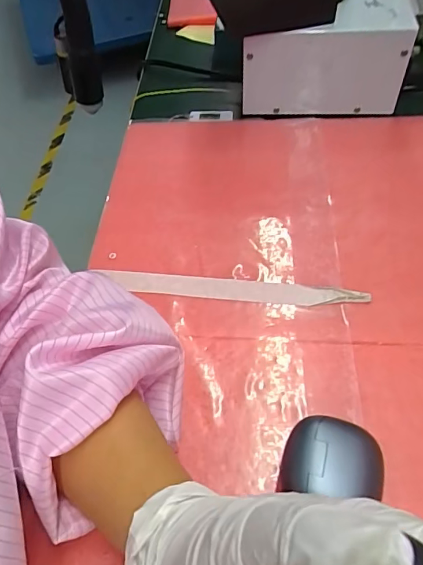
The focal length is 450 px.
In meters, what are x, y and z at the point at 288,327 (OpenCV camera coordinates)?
(0.054, 0.031, 0.319)

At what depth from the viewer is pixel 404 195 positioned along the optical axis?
0.399 metres

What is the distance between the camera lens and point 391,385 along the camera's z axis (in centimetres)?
28.9

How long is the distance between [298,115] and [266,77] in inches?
2.06

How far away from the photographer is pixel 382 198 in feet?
1.308

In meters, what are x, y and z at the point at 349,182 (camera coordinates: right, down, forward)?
(0.125, -0.090, 0.416)

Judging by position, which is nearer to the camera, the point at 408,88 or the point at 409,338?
the point at 409,338

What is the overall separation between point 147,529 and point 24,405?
7.9 centimetres

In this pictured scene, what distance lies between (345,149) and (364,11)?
129 mm

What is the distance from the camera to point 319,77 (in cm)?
44.2

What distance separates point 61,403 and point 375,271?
0.250 metres

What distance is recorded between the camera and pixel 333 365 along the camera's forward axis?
300 mm

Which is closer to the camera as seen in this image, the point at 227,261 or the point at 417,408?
the point at 417,408

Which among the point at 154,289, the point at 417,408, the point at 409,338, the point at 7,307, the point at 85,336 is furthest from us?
the point at 154,289

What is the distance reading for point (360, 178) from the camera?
415 mm

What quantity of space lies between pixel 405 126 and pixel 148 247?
0.287 metres

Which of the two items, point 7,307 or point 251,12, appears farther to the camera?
point 251,12

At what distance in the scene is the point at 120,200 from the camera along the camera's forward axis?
418mm

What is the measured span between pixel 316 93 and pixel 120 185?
0.704 ft

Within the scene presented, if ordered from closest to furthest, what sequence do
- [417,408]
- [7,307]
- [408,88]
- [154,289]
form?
[7,307]
[417,408]
[154,289]
[408,88]

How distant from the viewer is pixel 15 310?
25.0cm

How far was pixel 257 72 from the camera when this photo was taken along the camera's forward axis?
44.9 centimetres

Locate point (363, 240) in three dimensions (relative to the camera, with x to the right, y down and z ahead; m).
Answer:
(0.122, -0.034, 0.370)
